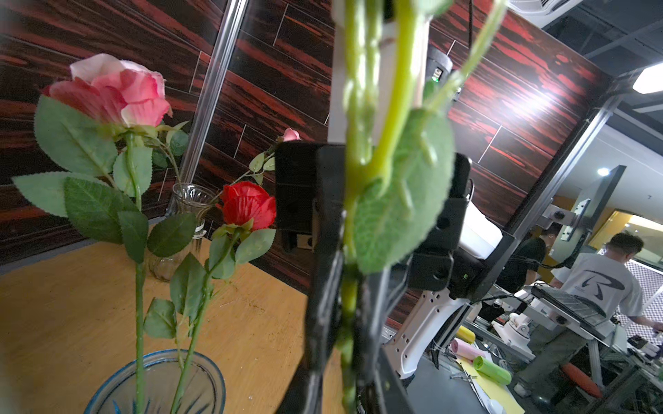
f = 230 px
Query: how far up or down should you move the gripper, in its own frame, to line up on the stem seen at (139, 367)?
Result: 12.7 centimetres down.
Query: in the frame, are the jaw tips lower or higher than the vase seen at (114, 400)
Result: Higher.
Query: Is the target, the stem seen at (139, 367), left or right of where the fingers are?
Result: Left.
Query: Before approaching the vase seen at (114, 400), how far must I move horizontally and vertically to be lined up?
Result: 19.1 centimetres left and 13.5 centimetres down.
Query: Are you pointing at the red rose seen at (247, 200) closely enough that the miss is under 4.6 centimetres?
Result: No.
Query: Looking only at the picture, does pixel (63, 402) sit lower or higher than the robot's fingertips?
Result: Lower.
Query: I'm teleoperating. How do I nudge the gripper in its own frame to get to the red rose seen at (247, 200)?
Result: 11.1 centimetres left, 2.9 centimetres down and 19.1 centimetres forward.
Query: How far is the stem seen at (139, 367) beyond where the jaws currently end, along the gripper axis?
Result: 6.6 centimetres.
